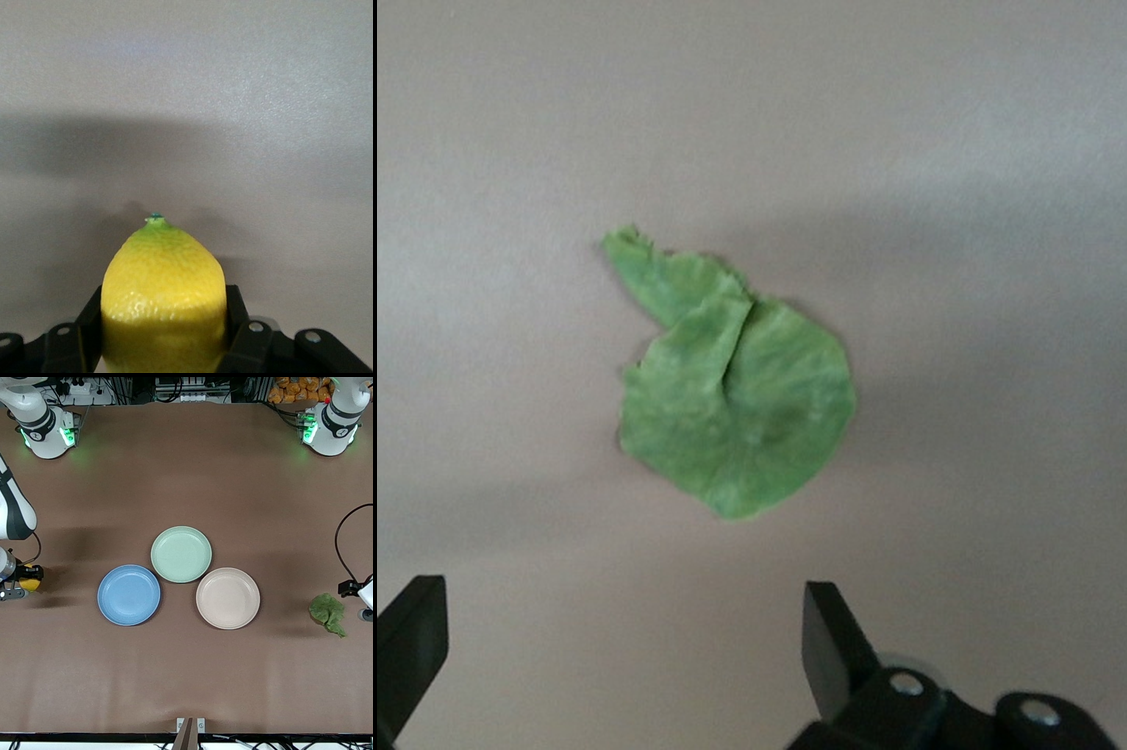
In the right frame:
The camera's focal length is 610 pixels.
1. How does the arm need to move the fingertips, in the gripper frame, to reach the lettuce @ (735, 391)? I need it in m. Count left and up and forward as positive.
[-0.043, +0.047, +0.121]
